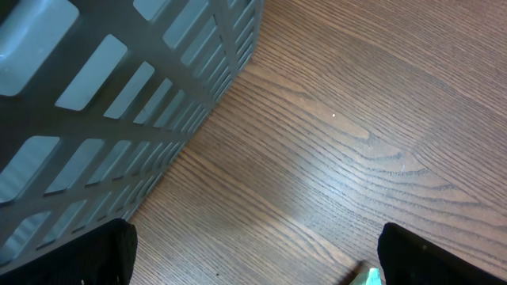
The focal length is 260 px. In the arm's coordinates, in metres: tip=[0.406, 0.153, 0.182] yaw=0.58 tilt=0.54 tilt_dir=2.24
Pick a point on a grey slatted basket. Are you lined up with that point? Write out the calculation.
Grey slatted basket: at (120, 67)
Going straight down, the gripper lands at: (261, 188)
Gap right in the image: about -0.054 m
Gap up in the image: about 0.064 m
Image right, in the arm's axes = (cos(yaw), sin(yaw)) = (cos(0.58), sin(0.58)) = (0.836, 0.548)
Image up, in the arm's axes = (-sin(yaw), cos(yaw)) = (-0.548, 0.836)
Move = gap right * image right + gap up * image up = -0.054 * (0.836, 0.548) + 0.064 * (-0.548, 0.836) = (-0.080, 0.024) m
Target = tip + move = (0.406, 0.153) + (-0.080, 0.024) = (0.326, 0.177) m
Distance to move = sqrt((-0.080)^2 + 0.024^2) = 0.084 m
Lined up (within 0.02 m)? 0.084 >= 0.02, so no
